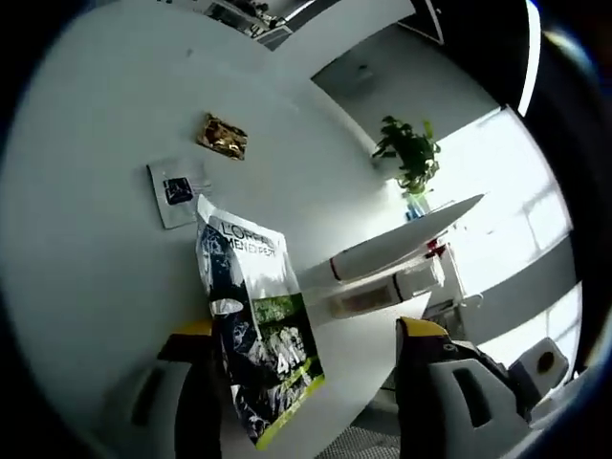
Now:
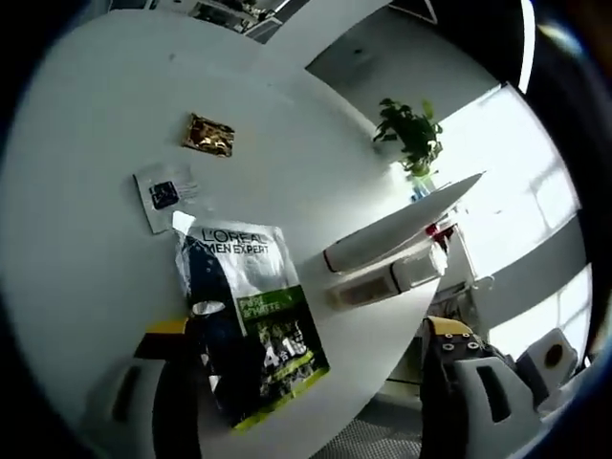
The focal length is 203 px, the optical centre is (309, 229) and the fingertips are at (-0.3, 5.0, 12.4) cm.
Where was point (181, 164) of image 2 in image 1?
[196, 161]
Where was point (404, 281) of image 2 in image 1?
[406, 290]
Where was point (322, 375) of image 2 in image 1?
[320, 383]
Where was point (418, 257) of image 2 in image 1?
[419, 269]
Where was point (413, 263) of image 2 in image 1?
[414, 274]
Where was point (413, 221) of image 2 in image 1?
[417, 235]
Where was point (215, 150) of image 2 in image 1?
[229, 152]
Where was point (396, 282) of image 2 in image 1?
[398, 291]
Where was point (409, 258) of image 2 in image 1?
[411, 270]
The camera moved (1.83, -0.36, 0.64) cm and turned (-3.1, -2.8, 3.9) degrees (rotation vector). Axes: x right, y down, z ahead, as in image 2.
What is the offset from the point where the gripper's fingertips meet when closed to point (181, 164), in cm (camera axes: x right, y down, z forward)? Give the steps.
Match in image 1: (196, 161)
Lens distortion: too large to triangulate
Depth ≈ 16.0 cm
Right of the camera ≈ -12.4 cm
Down from the camera ≈ -6.2 cm
From the fingertips = (right, down, depth) - fingertips = (-12.4, -6.2, 16.0) - (-0.3, 5.0, 12.4) = (-12.1, -11.2, 3.6) cm
Would the fingertips close on that exact spot? no
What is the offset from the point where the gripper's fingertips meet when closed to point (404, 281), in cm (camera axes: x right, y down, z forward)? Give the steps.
Match in image 1: (406, 290)
Lens distortion: too large to triangulate
Depth ≈ 15.8 cm
Right of the camera ≈ 8.1 cm
Down from the camera ≈ 4.5 cm
From the fingertips = (right, down, depth) - fingertips = (8.1, 4.5, 15.8) - (-0.3, 5.0, 12.4) = (8.4, -0.5, 3.4) cm
Would the fingertips close on that exact spot? no
